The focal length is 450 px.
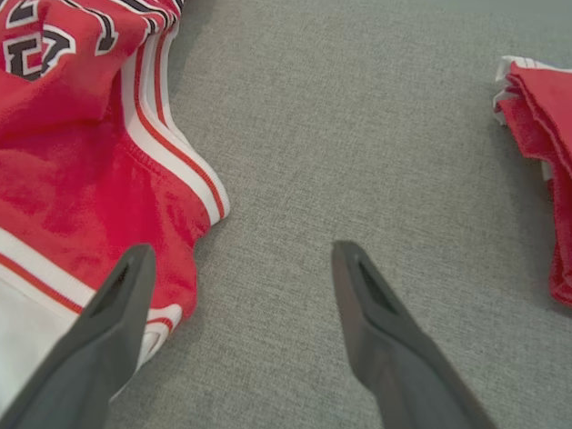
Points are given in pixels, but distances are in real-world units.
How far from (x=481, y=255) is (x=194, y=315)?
135 millimetres

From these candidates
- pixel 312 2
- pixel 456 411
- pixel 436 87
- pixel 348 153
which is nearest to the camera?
pixel 456 411

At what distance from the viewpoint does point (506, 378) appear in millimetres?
189

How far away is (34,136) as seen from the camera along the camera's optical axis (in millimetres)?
180

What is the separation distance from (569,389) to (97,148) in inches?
8.82

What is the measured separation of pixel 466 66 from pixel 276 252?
0.19m

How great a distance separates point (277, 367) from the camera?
0.596ft

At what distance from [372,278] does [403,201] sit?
143mm

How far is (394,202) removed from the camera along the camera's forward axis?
23.2 centimetres

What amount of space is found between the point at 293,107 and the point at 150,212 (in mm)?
114

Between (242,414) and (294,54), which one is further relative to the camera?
(294,54)

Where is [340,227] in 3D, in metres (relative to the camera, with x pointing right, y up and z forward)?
(0.026, -0.007, 0.220)

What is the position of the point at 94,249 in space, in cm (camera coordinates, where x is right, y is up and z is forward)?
(-8.0, -1.5, 17.9)

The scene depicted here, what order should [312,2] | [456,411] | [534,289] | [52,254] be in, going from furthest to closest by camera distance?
[312,2], [534,289], [52,254], [456,411]

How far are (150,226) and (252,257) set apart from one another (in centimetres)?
4.9

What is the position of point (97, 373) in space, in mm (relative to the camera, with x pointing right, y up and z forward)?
(-32, -27, 72)

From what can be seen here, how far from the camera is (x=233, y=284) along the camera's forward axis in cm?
19.8

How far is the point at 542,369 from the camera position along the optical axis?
7.57 inches

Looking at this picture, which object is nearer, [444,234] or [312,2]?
[444,234]

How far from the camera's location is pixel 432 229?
0.23 metres

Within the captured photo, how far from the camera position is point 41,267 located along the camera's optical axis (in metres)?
0.16

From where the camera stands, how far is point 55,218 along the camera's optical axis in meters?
0.18

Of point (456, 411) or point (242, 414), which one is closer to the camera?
point (456, 411)
